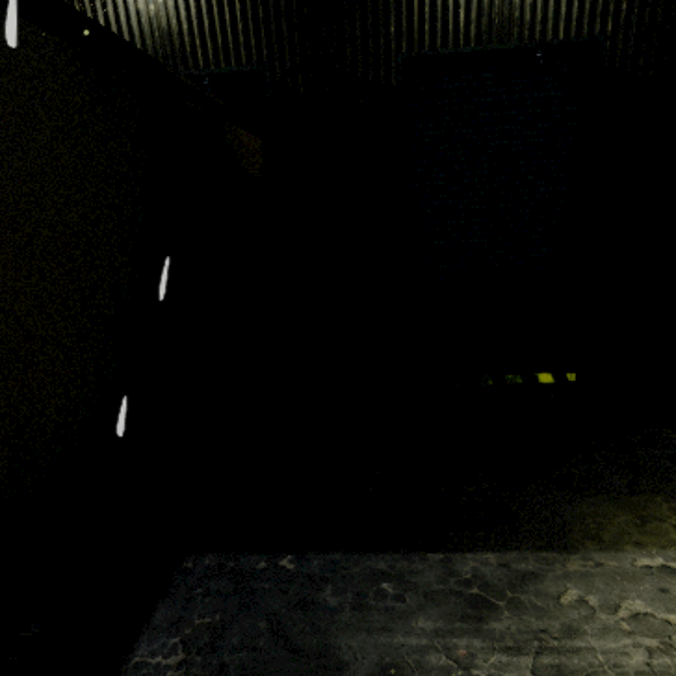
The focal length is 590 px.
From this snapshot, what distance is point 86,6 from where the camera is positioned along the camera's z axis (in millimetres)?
9826

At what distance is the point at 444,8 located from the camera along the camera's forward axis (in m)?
9.46

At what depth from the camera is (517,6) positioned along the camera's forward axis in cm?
938

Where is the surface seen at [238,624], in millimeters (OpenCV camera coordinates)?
(-748, 2177, 4176)

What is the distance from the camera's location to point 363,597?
441 centimetres

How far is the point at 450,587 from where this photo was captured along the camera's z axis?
446 centimetres

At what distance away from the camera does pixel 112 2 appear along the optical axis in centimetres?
978

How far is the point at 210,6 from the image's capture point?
9692mm

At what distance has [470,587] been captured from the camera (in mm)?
4440

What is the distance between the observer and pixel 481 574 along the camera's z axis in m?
4.60

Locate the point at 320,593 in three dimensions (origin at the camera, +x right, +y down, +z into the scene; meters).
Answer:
(-0.14, 2.07, 4.49)

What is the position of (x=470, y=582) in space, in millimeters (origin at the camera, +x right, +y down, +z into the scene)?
(1073, 1987, 4510)
